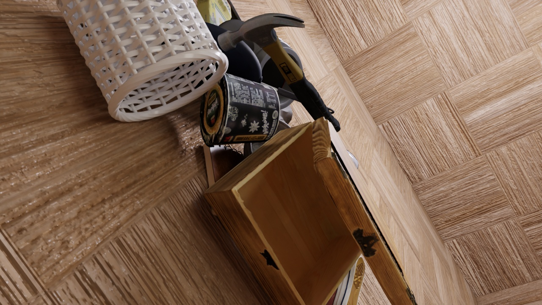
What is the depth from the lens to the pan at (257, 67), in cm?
74.8
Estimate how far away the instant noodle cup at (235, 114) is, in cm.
70.0
